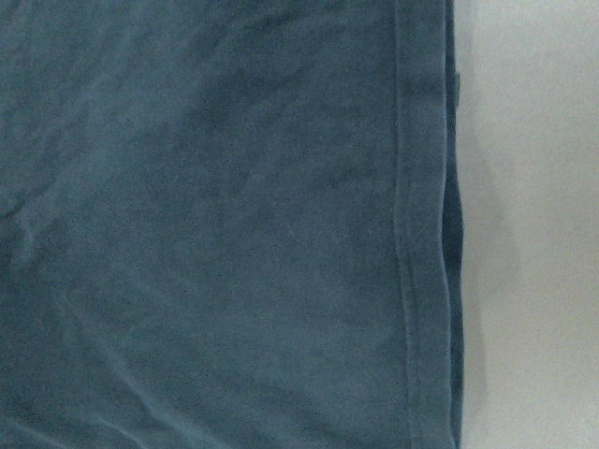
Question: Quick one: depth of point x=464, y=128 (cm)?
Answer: 20.6 centimetres

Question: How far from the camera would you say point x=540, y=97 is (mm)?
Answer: 196 millimetres

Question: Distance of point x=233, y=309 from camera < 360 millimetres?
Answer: Yep

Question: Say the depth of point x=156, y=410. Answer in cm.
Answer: 24.9 centimetres

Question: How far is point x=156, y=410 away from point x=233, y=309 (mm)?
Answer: 77 millimetres

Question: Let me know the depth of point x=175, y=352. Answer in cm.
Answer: 24.8 centimetres

